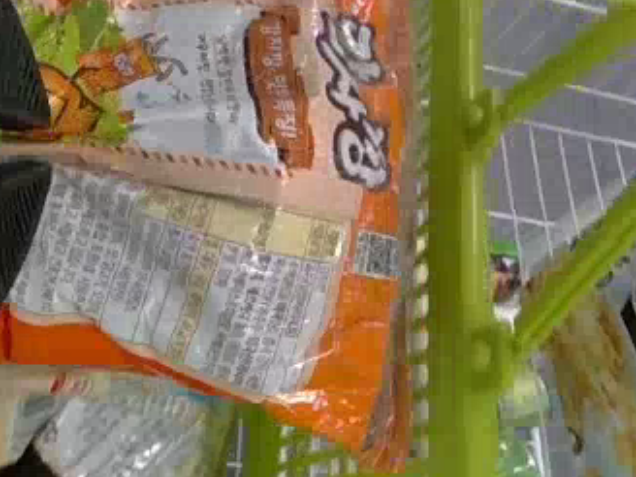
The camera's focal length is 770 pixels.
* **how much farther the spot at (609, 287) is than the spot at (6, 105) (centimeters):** 26.9
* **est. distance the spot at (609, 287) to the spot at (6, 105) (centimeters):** 35.1
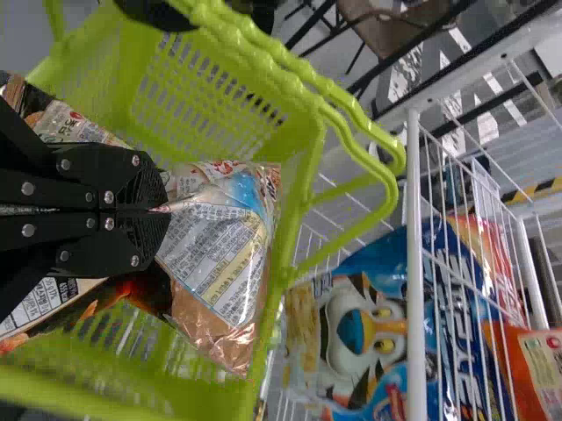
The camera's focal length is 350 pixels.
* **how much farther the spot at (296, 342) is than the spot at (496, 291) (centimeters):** 7.8
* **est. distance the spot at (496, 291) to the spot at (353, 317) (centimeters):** 17.0
